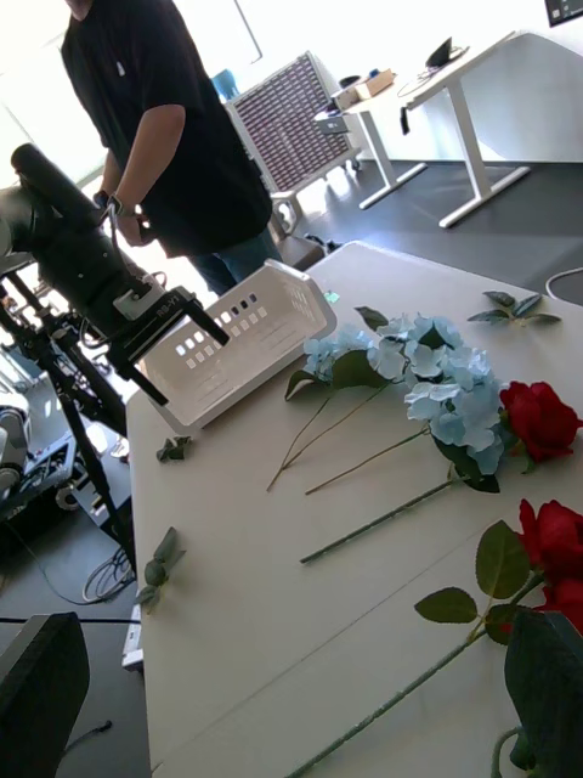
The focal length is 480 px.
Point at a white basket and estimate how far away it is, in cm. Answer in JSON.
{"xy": [267, 320], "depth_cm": 109.6}
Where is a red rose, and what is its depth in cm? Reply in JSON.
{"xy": [537, 417], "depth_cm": 47.7}
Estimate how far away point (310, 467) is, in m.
0.681
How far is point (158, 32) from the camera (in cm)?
111.2
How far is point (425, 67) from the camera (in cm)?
256.5
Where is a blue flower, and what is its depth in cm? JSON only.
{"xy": [389, 360], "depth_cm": 61.6}
